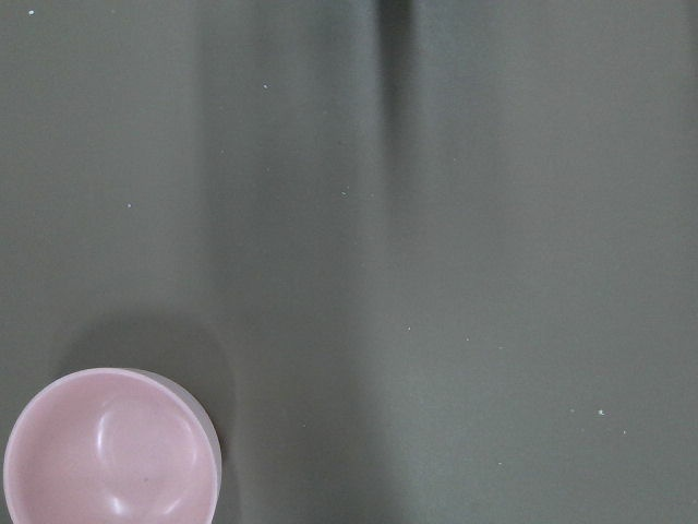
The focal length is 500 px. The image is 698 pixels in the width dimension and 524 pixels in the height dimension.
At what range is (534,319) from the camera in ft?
1.09

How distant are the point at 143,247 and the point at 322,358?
148 mm

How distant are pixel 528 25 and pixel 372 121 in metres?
0.12

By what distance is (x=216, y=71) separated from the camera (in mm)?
350

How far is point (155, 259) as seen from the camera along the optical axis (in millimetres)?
355

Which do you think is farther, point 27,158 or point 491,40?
point 27,158

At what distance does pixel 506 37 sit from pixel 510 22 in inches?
0.41

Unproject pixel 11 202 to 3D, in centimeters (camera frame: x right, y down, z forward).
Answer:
(-24.5, -4.2, 36.3)

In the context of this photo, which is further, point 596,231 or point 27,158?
point 27,158

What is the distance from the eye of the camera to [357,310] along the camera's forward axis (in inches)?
13.52

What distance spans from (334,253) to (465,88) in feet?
0.46

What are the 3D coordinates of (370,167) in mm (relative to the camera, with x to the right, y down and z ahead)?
(13, -63, 342)

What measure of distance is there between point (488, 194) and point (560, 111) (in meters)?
0.07

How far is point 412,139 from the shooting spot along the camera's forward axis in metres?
0.34

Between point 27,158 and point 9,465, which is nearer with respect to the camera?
point 9,465

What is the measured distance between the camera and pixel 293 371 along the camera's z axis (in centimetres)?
34.7

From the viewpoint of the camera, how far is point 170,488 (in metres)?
0.34

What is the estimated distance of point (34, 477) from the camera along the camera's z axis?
31.7 centimetres

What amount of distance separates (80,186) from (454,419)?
0.31m

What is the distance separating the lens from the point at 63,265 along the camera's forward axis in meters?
0.36

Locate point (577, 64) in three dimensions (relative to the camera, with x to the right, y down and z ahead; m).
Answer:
(0.149, -0.128, 0.330)
